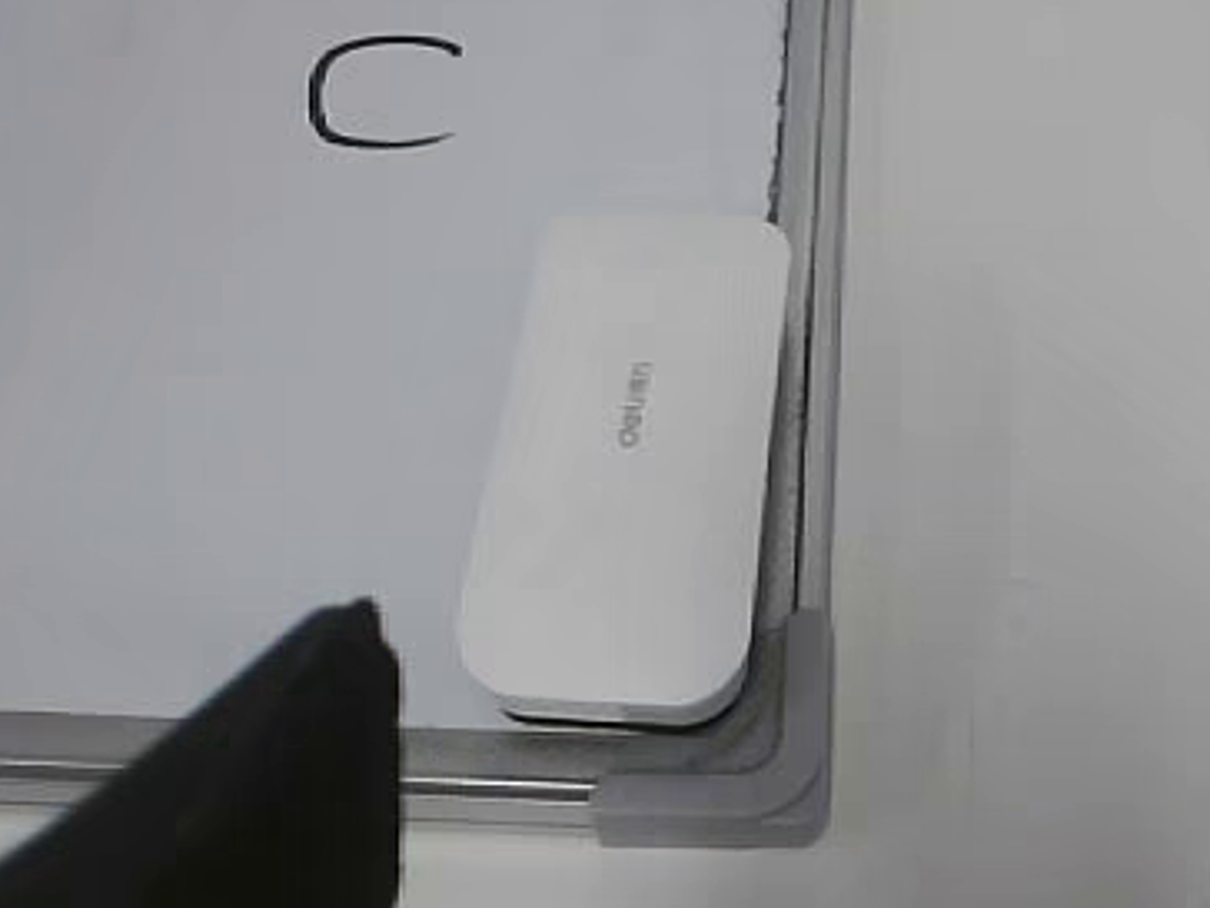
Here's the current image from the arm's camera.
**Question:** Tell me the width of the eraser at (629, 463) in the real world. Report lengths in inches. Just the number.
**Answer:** 2.4

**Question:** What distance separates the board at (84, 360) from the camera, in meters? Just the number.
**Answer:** 0.403

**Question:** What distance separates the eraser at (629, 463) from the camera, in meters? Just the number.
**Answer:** 0.353

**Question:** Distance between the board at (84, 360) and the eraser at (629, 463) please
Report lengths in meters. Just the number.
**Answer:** 0.150

